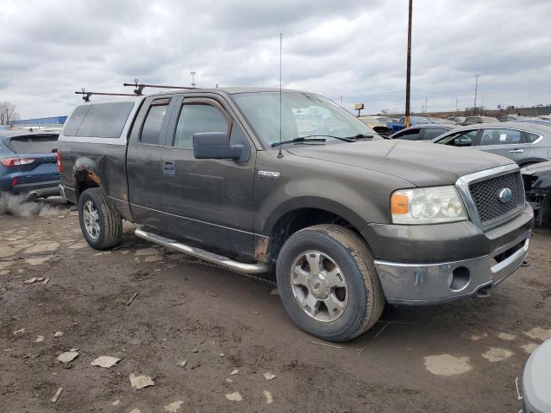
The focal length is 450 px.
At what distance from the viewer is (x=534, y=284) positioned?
438 centimetres

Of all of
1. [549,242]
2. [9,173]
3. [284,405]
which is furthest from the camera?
[9,173]

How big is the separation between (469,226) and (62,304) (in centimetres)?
355

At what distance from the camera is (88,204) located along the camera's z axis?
5.74 metres

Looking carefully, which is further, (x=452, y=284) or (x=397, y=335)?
(x=397, y=335)

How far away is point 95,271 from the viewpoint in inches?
202

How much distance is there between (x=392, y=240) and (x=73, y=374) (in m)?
2.26

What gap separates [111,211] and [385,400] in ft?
13.4

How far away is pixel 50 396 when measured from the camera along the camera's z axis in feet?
8.99

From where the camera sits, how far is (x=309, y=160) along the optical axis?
3.35m

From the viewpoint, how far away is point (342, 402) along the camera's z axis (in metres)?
2.62

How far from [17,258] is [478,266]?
5363mm

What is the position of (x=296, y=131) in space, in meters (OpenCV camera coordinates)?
(0.18, -0.65, 3.92)

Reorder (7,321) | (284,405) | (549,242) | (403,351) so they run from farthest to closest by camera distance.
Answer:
1. (549,242)
2. (7,321)
3. (403,351)
4. (284,405)

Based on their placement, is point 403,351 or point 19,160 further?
point 19,160

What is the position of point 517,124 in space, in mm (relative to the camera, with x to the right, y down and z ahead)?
(4699, -1592, 8738)

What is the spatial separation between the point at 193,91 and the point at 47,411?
2.97m

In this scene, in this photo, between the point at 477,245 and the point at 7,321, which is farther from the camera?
the point at 7,321

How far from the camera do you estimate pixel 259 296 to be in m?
4.25

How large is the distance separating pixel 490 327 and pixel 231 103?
9.16ft

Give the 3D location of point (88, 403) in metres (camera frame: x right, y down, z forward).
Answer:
(-1.10, 1.16, 2.65)

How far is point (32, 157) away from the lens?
8.32 m

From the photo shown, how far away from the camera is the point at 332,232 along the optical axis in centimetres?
312
